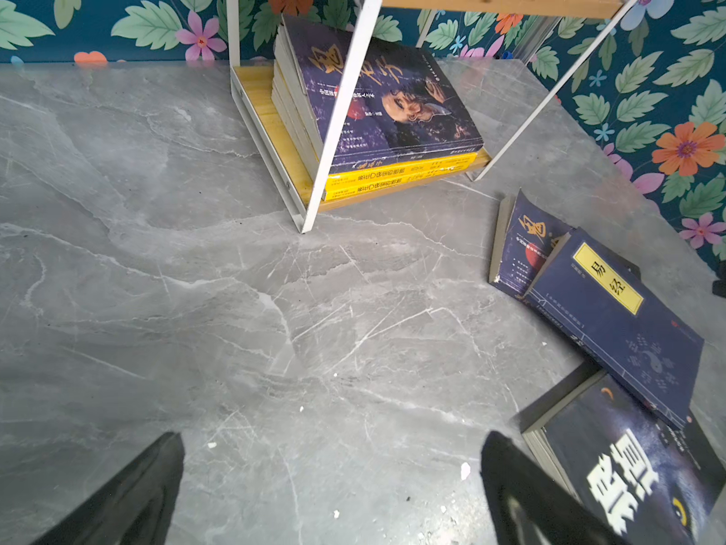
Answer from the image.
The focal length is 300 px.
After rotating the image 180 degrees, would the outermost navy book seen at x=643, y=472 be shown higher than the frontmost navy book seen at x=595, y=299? yes
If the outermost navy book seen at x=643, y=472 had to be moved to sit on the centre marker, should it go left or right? left
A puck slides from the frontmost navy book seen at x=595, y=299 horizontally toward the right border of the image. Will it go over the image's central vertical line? no
